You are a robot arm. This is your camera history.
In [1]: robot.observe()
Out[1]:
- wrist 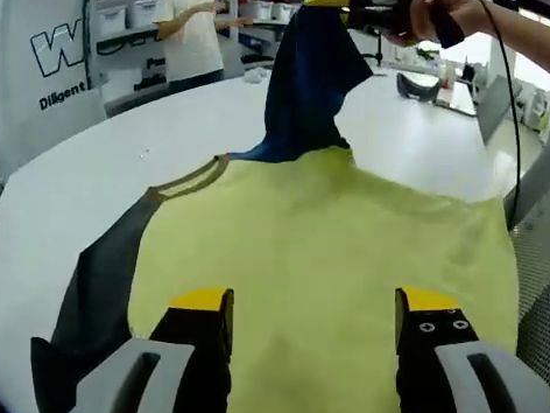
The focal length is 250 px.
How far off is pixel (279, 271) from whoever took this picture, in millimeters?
208 mm
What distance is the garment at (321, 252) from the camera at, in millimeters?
221 mm
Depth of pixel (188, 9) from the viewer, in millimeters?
1058 mm
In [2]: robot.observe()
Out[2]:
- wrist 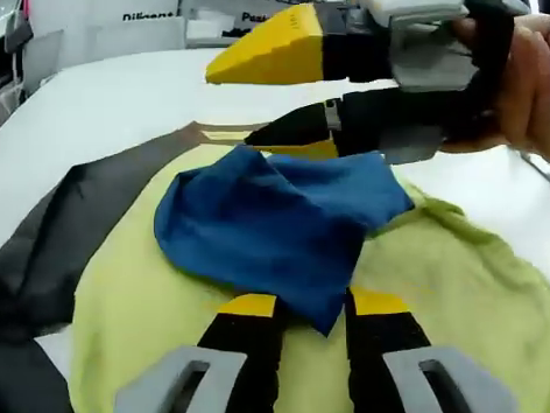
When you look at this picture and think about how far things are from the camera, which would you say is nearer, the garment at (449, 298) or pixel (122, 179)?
The garment at (449, 298)
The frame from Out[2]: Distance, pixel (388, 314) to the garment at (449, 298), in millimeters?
86 mm
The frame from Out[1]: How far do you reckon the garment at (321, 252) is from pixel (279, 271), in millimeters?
43 mm
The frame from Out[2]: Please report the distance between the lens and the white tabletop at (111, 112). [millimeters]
290 mm
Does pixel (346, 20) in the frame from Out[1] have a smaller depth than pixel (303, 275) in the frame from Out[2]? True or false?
False
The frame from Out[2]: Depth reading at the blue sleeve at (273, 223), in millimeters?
148 mm
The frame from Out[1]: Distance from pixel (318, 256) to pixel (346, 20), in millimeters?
246 mm
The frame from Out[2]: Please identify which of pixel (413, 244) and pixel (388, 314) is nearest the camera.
Pixel (388, 314)
